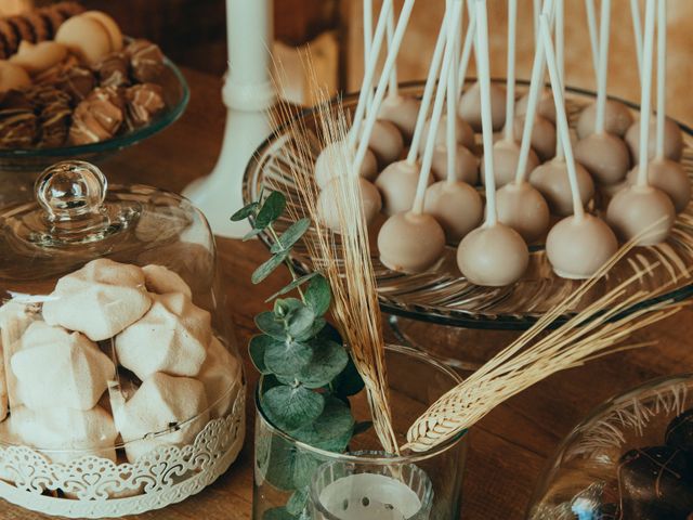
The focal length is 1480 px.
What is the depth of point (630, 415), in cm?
67.7
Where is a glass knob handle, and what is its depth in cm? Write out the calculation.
Pixel: (72, 191)
Endpoints: (36, 193), (107, 187)
Apparent size = sqrt((107 - 36)^2 + (193 - 187)^2) = 71 px
Physical size ≈ 3.6 cm
Depth = focal length * physical size / apparent size = 1480 * 3.6 / 71 = 75.0 cm
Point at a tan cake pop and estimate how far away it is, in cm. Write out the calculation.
Pixel: (580, 228)
Endpoints: (546, 13), (585, 277)
Apparent size = sqrt((585 - 546)^2 + (277 - 13)^2) = 267 px
Physical size ≈ 14.7 cm
Depth = focal length * physical size / apparent size = 1480 * 14.7 / 267 = 81.5 cm
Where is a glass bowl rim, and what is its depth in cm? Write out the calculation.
Pixel: (383, 458)
Endpoints: (256, 432), (468, 430)
Apparent size = sqrt((468 - 256)^2 + (432 - 430)^2) = 212 px
Physical size ≈ 9.2 cm
Depth = focal length * physical size / apparent size = 1480 * 9.2 / 212 = 64.2 cm
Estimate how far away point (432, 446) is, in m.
0.641
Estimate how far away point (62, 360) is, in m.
0.708
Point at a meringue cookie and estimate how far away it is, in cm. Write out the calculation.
Pixel: (65, 432)
Endpoints: (7, 425), (115, 439)
Apparent size = sqrt((115 - 7)^2 + (439 - 425)^2) = 109 px
Physical size ≈ 5.3 cm
Depth = focal length * physical size / apparent size = 1480 * 5.3 / 109 = 72.0 cm
